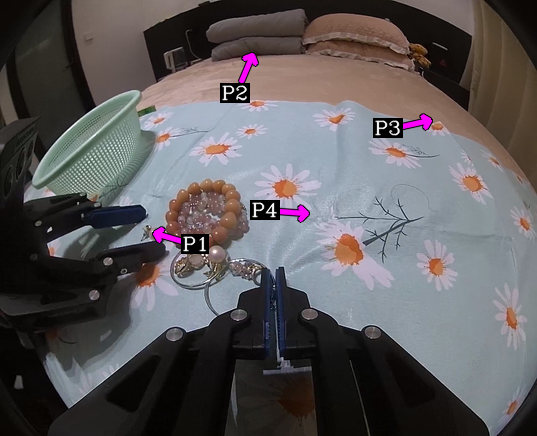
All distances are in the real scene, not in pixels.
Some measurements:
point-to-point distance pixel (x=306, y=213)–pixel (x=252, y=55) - 134.7 cm
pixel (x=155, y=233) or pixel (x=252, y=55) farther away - pixel (x=252, y=55)
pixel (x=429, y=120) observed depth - 25.2 cm
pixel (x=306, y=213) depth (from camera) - 15.2 cm
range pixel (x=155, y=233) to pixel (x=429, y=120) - 44.5 cm
